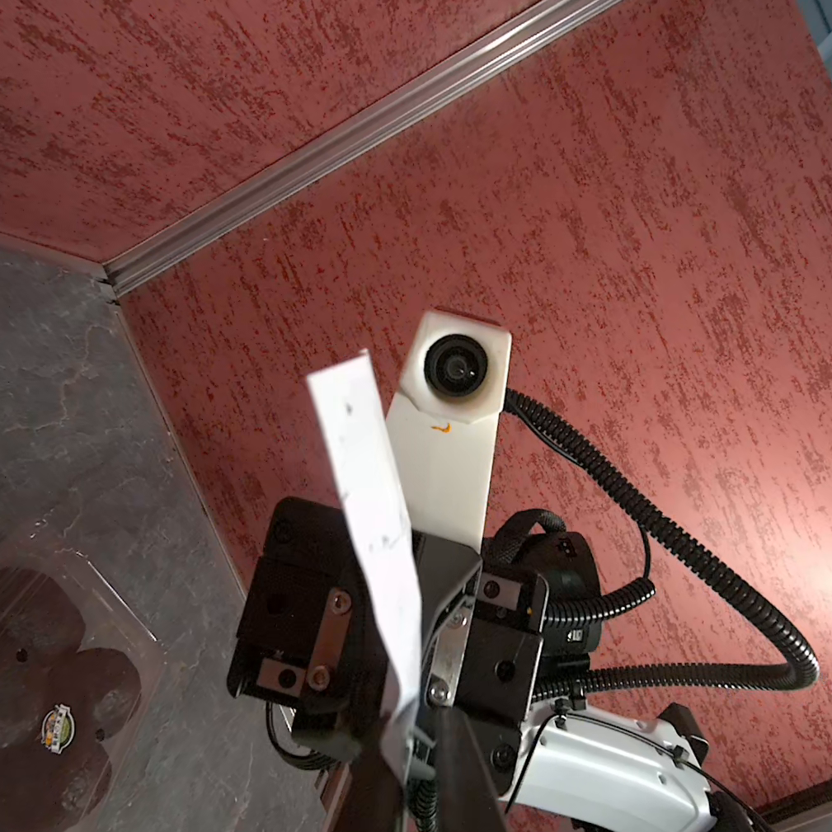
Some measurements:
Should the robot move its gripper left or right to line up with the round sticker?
Left
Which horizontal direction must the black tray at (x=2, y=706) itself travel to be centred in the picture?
Right
